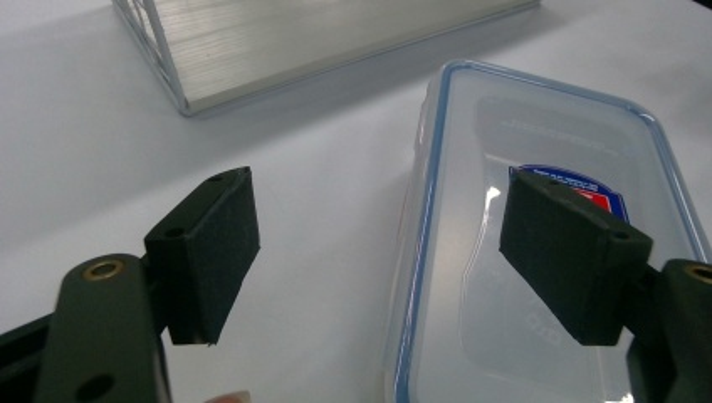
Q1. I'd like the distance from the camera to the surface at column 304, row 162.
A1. ~24cm

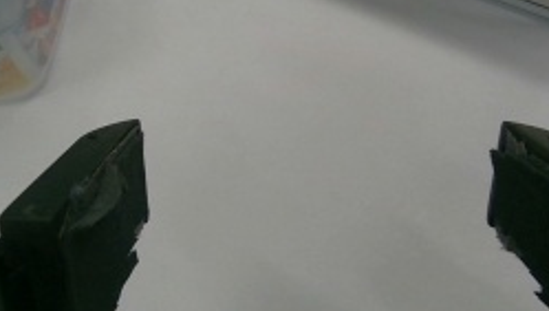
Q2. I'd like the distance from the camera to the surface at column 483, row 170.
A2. ~20cm

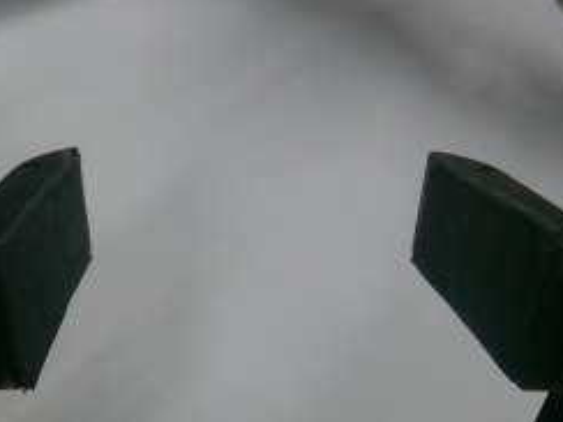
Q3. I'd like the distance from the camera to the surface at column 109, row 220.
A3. ~17cm

